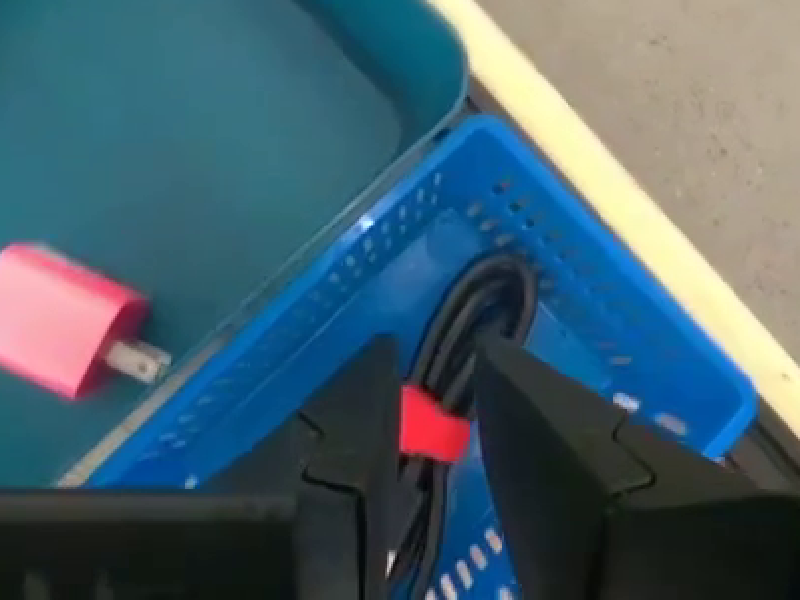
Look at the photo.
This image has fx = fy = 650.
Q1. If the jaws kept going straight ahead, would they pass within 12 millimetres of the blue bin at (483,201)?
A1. no

